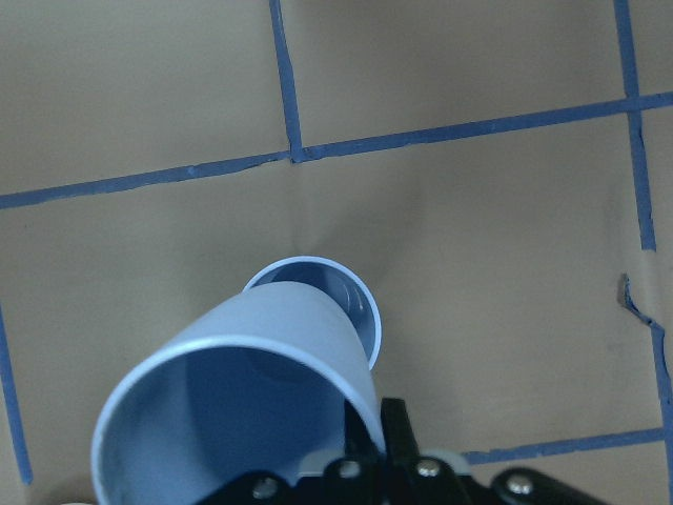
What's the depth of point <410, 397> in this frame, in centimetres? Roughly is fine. The camera is 36 cm from point <410, 397>.
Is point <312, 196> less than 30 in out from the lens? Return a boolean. true
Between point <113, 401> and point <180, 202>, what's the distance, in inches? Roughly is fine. Roughly 10 in in a straight line.
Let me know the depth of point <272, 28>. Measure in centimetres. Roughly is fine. Roughly 35 cm.
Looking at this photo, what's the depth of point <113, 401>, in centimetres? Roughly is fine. It's about 13 cm away.
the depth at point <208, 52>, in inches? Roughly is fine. The camera is 14 in from point <208, 52>.
